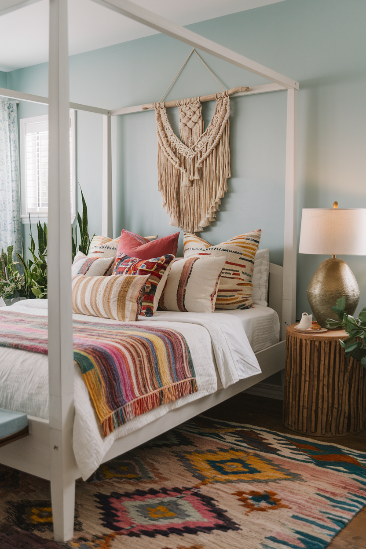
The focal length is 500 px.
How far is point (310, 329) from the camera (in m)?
2.836
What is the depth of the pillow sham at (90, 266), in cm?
325.2
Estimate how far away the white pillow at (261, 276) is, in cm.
335.0
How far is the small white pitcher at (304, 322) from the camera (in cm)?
289.3
